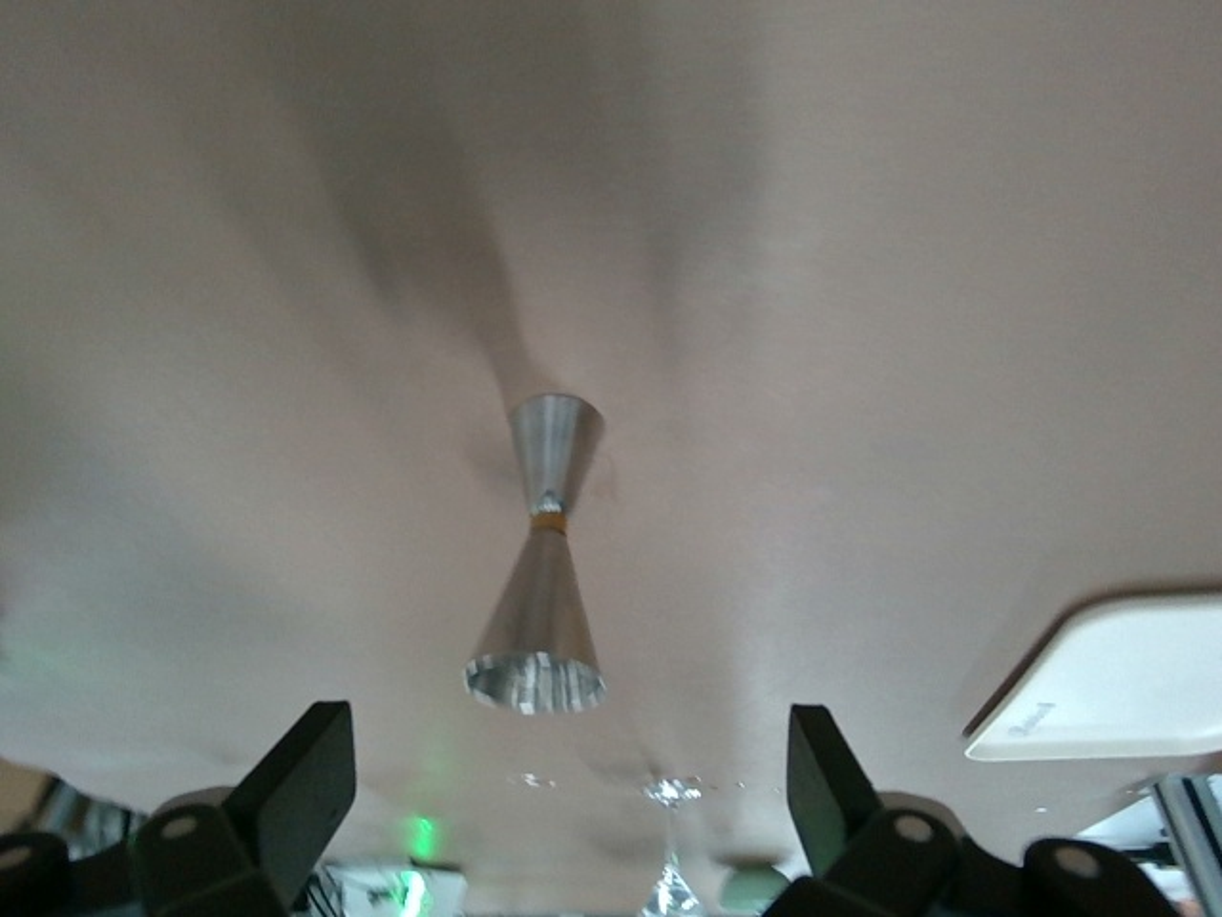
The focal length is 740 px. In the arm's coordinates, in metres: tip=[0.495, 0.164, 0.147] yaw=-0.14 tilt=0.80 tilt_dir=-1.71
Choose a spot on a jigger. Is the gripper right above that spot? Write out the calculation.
Jigger: pixel (541, 574)
Where the gripper would land: (582, 299)
Error right in the image ≈ -0.016 m
Error up in the image ≈ -0.057 m
Image right, in the arm's axes = (cos(yaw), sin(yaw)) = (cos(-0.14), sin(-0.14)) = (0.990, -0.140)
Image up, in the arm's axes = (-sin(yaw), cos(yaw)) = (0.140, 0.990)
Move = error right * image right + error up * image up = -0.016 * (0.990, -0.140) + (-0.057) * (0.140, 0.990) = (-0.024, -0.054) m
Goal = tip + move = (0.495, 0.164) + (-0.024, -0.054) = (0.471, 0.110) m
Distance to move = sqrt((-0.024)^2 + (-0.054)^2) = 0.059 m
Lined up (within 0.02 m)? 0.059 >= 0.02, so no
